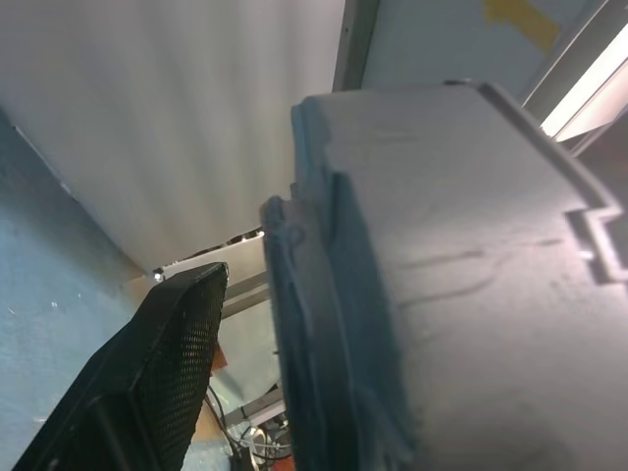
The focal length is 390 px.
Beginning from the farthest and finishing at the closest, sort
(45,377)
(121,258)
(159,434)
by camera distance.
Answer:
(121,258), (45,377), (159,434)

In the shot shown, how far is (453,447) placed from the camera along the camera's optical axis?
0.137 ft

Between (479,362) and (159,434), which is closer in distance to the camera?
(479,362)

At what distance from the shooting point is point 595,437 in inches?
1.62

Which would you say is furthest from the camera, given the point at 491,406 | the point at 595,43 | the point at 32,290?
the point at 32,290

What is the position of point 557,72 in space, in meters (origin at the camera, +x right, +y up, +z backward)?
(0.167, 0.116, -0.265)

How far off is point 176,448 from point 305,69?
24.98 inches

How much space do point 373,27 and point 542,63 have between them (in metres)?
0.278

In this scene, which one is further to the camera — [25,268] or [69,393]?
[25,268]

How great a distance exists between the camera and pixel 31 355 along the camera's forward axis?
0.287 meters

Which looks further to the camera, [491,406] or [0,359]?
[0,359]

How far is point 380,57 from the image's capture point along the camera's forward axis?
19.69 inches

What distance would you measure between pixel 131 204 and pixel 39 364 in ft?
1.568

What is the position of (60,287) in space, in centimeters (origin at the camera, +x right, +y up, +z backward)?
(-26.1, -5.0, -39.4)

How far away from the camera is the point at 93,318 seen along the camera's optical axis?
44.8cm

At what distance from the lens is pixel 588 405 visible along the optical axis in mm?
43

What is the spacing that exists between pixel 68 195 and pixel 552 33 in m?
0.652

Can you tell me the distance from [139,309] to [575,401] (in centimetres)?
6.9

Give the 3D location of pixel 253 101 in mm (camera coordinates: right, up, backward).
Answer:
(-102, 227, -637)

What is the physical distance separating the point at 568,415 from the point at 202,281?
0.067 m

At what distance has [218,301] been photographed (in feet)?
0.314

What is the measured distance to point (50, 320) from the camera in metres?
0.341

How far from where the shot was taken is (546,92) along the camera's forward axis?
0.274 meters
